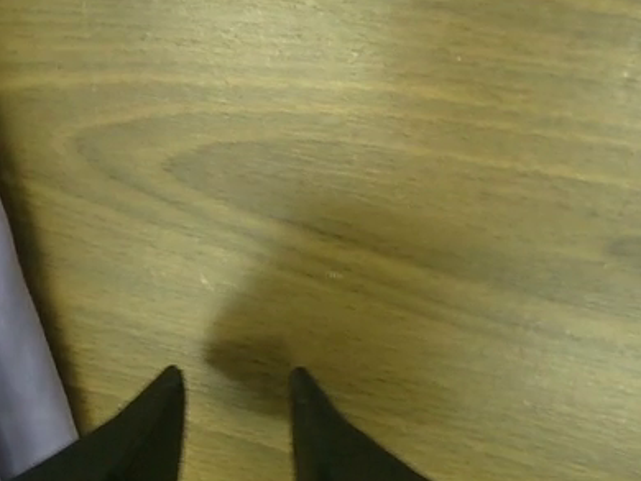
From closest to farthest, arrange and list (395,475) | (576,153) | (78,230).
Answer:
1. (395,475)
2. (576,153)
3. (78,230)

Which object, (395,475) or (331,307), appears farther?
(331,307)

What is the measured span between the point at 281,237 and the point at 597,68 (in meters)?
0.070

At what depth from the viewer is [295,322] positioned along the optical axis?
0.494ft

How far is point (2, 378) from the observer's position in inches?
6.05

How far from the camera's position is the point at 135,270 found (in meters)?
0.155

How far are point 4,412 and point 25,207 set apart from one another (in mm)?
53

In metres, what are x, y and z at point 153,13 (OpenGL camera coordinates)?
(-0.036, 0.048, -0.139)

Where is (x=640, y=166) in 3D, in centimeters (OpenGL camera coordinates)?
(6.1, 1.4, -13.0)

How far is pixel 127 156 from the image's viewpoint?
0.148 metres

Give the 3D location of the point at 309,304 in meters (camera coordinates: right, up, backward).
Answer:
(-0.003, -0.015, -0.149)

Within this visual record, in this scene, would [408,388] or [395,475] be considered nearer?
[395,475]

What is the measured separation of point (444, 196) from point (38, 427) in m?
0.116

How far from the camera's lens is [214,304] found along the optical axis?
0.153 m

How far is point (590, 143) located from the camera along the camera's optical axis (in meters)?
0.131

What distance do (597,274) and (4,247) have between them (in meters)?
0.133

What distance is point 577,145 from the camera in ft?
0.431

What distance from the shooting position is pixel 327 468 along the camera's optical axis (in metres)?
0.086

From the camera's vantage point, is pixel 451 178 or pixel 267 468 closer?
pixel 451 178

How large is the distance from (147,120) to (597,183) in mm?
95

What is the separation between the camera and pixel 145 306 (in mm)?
157

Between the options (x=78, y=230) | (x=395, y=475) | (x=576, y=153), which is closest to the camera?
(x=395, y=475)
